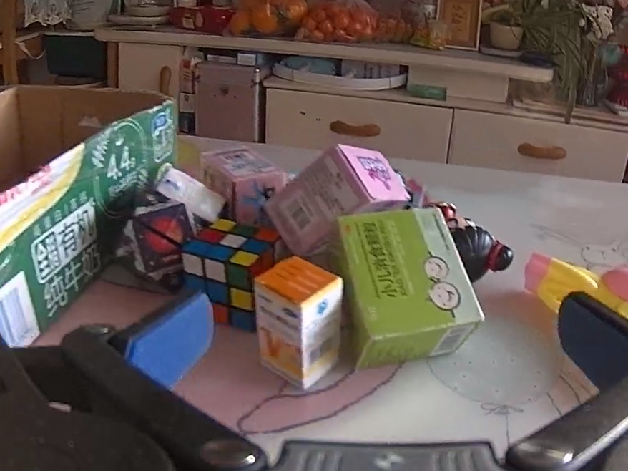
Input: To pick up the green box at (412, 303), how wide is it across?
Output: Maybe 2.7in.
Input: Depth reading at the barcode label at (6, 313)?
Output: The depth is 9.4in.
